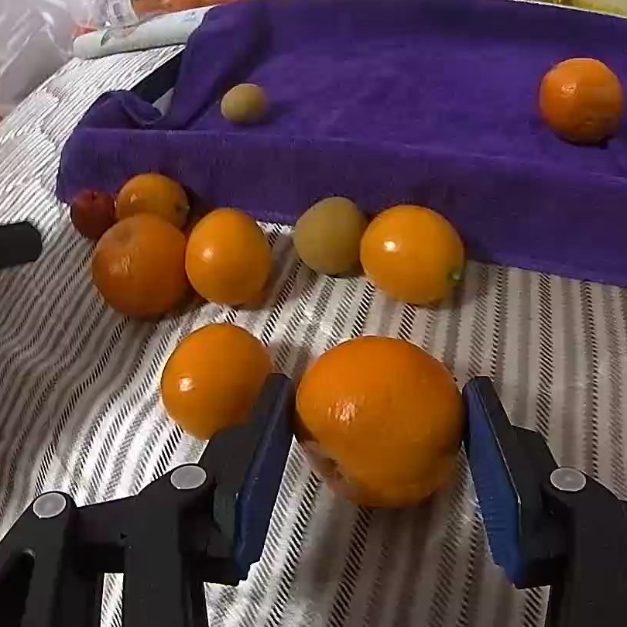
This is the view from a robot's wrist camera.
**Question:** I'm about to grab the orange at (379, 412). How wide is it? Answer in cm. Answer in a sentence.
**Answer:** I'd put it at 3.7 centimeters.

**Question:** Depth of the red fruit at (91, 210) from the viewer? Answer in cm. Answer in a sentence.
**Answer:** I'd say 20.0 centimeters.

